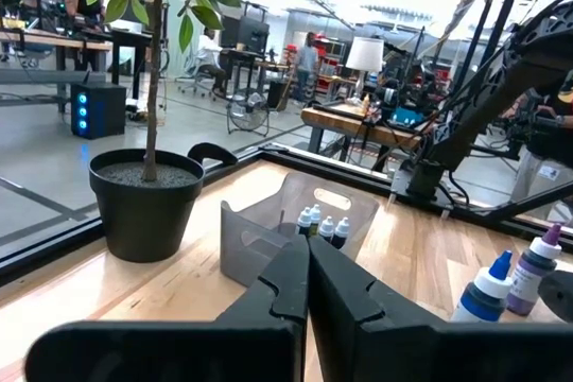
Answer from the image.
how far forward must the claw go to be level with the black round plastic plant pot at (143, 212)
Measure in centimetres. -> 21.9 cm
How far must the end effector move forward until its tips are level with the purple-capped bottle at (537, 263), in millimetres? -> 259 mm
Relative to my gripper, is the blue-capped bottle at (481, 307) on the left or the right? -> right
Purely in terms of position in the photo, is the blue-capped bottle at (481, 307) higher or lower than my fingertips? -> lower
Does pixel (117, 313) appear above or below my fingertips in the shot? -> below
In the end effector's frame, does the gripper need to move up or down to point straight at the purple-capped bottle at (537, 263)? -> down
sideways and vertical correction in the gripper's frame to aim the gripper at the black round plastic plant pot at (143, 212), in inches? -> 5.8 in to the left, 3.1 in down
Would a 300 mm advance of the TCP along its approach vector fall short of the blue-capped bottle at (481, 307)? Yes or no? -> no
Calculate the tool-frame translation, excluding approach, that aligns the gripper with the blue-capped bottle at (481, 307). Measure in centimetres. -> 17.0 cm to the right, 14.4 cm down
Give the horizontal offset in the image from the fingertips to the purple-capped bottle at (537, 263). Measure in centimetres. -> 29.7 cm to the right
